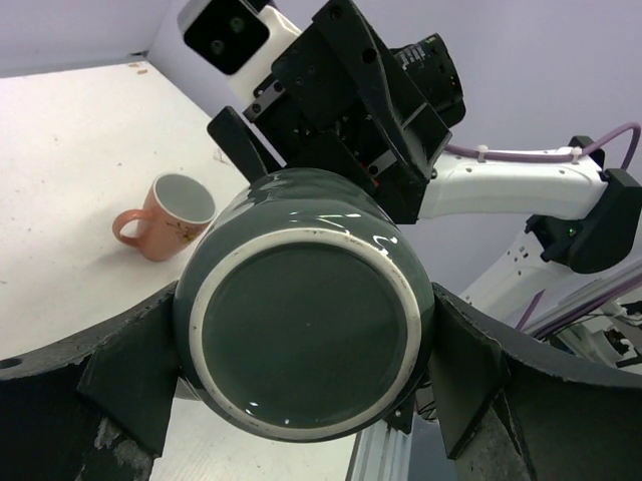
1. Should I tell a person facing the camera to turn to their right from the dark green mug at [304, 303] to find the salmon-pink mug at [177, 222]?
Yes.
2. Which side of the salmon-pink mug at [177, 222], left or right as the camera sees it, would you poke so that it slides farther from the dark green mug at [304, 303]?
Right.
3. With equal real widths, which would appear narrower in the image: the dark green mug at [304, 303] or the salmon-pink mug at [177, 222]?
The salmon-pink mug.
